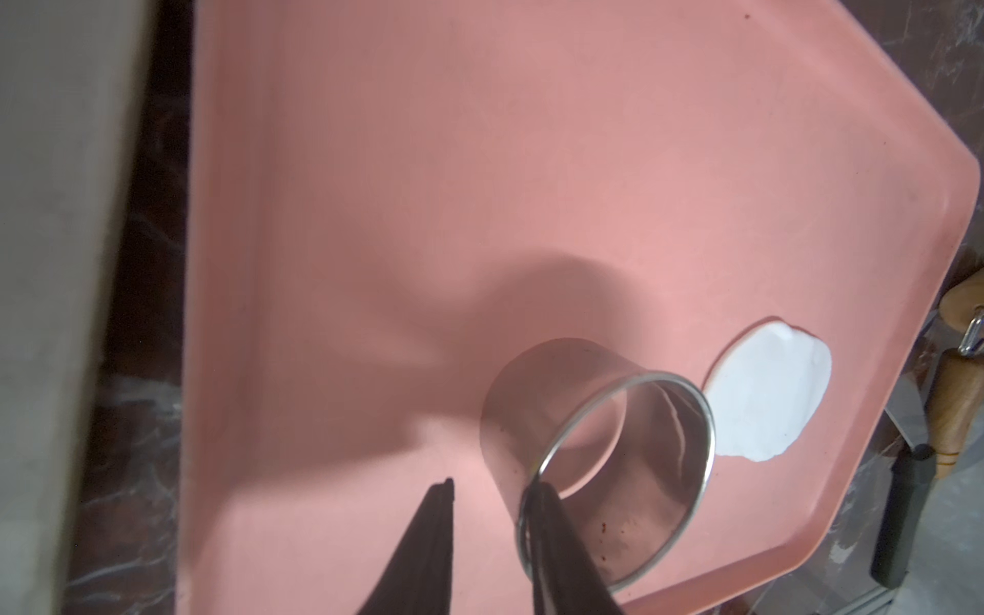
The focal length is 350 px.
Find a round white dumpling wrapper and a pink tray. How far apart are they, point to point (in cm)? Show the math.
Round white dumpling wrapper: at (770, 376), depth: about 17.6 cm
Pink tray: at (476, 178), depth: about 9.3 cm
Difference across the image: about 16.1 cm
Depth difference = 17.6 - 9.3 = 8.3 cm
Total distance = sqrt(difference across the image^2 + depth difference^2) = sqrt(16.1^2 + 8.3^2) = 18.1 cm
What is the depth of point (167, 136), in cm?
6.9
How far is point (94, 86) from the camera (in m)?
0.060
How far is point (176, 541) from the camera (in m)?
0.090
